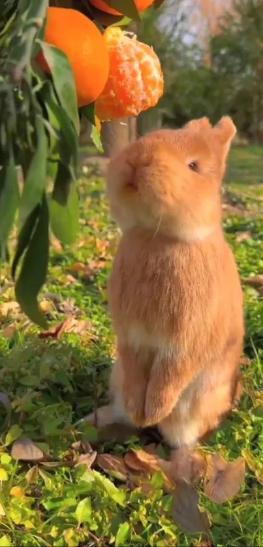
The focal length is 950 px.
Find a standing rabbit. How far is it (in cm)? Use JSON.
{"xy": [173, 286], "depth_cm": 69.2}
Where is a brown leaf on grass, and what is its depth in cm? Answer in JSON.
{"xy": [68, 328], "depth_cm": 100.4}
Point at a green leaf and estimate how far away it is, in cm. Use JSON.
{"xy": [34, 269], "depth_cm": 53.0}
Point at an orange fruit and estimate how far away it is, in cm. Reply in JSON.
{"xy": [79, 51], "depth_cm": 53.8}
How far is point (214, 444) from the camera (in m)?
0.788
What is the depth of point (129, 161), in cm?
66.8
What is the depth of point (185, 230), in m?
0.674
